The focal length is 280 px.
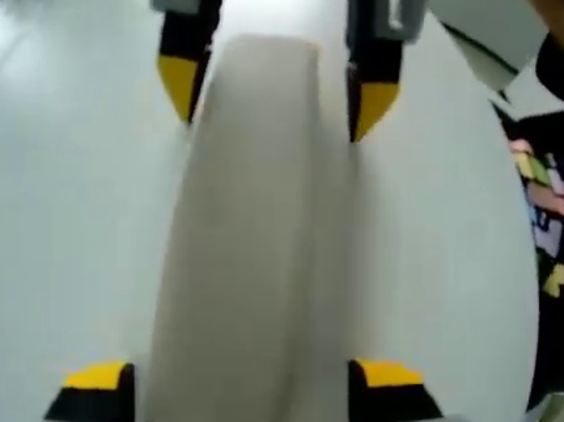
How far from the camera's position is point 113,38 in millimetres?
177

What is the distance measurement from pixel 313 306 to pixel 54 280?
5.51 inches

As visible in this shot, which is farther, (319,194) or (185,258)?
(319,194)

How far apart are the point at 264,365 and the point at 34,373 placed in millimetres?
137

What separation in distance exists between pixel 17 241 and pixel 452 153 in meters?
0.30

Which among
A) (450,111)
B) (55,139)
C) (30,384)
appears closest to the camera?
(30,384)

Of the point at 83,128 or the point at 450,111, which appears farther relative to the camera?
the point at 450,111

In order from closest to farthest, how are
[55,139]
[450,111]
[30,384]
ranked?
[30,384] < [55,139] < [450,111]

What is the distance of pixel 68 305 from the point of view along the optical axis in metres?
0.10

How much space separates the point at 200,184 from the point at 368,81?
9.2 cm

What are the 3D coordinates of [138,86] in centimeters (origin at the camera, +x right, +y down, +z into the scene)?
(-9.5, -8.9, 15.6)

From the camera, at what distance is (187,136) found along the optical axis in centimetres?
14.6

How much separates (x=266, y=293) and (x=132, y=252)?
7.1 centimetres

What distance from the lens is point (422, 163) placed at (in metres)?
0.16

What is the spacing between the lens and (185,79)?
11.6cm

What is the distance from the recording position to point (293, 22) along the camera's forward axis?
0.659ft

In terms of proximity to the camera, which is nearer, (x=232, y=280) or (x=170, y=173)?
(x=232, y=280)

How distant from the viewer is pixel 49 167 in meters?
0.13

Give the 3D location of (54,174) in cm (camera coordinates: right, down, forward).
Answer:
(-14.0, -2.9, 12.7)

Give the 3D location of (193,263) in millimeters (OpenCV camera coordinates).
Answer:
(-34, 20, 101)

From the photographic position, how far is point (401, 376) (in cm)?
8.0

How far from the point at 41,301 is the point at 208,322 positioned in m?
0.11

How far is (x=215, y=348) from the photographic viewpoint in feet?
0.29
